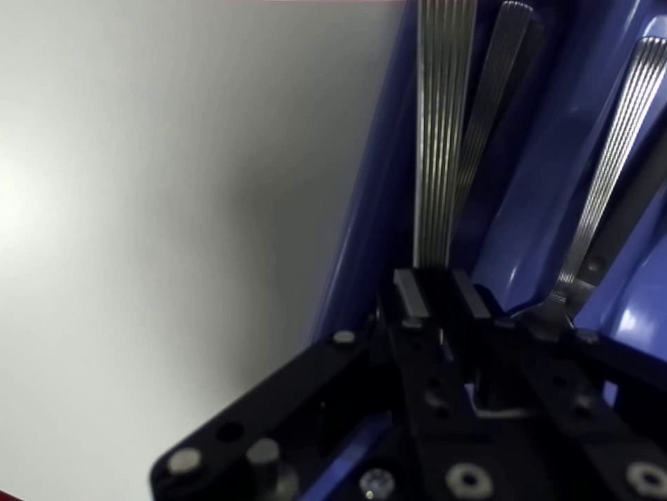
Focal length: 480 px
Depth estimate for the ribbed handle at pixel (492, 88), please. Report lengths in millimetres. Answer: 207mm
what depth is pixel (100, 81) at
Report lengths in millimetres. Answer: 273mm
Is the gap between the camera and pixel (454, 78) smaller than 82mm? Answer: no
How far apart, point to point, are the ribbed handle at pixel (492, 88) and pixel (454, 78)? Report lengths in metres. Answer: 0.071m
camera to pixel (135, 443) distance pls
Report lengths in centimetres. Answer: 36.1cm
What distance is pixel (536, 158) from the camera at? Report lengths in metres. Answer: 0.204m
